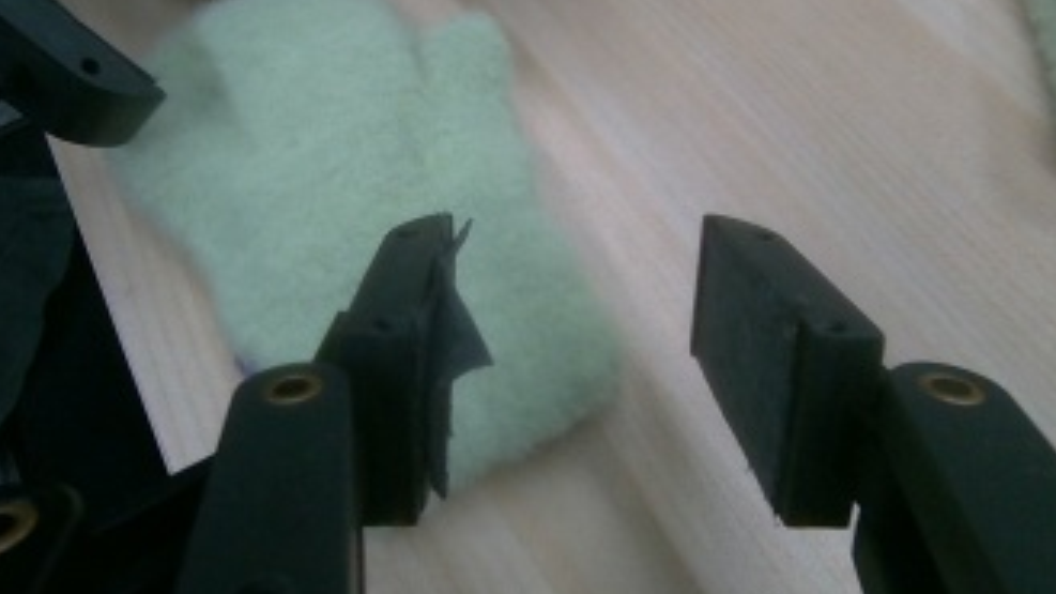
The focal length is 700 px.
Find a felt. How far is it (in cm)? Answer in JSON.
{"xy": [332, 133], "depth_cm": 11.7}
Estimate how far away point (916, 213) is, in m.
0.14
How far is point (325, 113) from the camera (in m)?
0.12
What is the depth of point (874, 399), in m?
0.07
